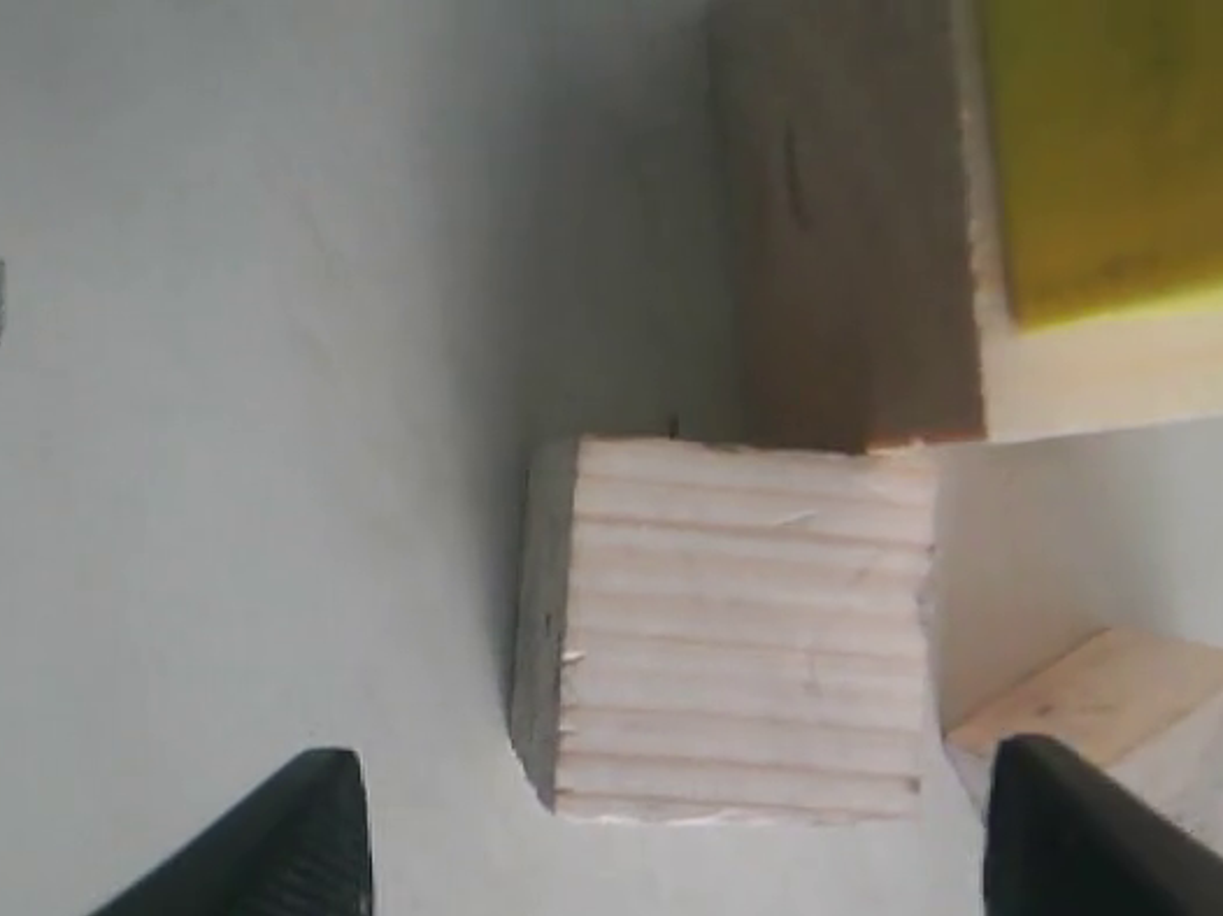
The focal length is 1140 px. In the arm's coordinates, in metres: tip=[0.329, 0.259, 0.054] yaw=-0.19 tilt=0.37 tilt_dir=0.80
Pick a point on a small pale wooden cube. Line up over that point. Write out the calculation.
Small pale wooden cube: pixel (724, 645)
Going straight down, the gripper lands at: (631, 761)
Offset right in the picture ≈ 0.012 m
Offset up in the picture ≈ 0.015 m
Picture right, in the arm's axes = (cos(yaw), sin(yaw)) = (cos(-0.19), sin(-0.19)) = (0.982, -0.189)
Picture up, in the arm's axes = (-sin(yaw), cos(yaw)) = (0.189, 0.982)
Move = offset right × picture right + offset up × picture up = 0.012 × (0.982, -0.189) + 0.015 × (0.189, 0.982) = (0.015, 0.012) m
Goal = tip + move = (0.329, 0.259) + (0.015, 0.012) = (0.344, 0.271) m
Length of the move = √(0.015² + 0.012²) = 0.019 m
Lined up before moving (within 0.02 m)? 0.019 < 0.02, so yes
